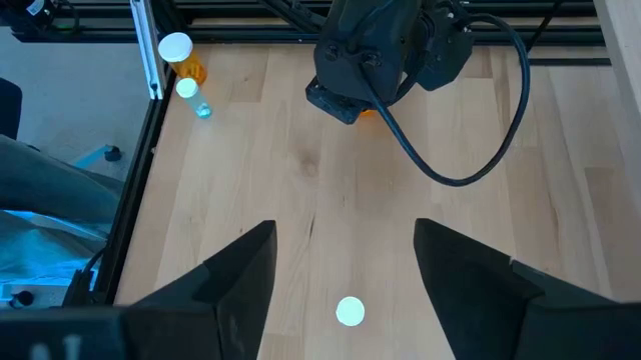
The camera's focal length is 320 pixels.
- Planning a pinch grasp: is the white cap near (176, 45) narrower than the 0.7 inches finger gap?
- nope
- What's the spatial distance between the bottle near (187, 91) and the white cap near (176, 45)?
- A string stretched from the bottle near (187, 91) to the white cap near (176, 45) would measure 2.9 inches.
- camera to the bottle near (187, 91) distance pls
- Seen from the camera, the bottle near (187, 91) lies at a depth of 16.4 inches.
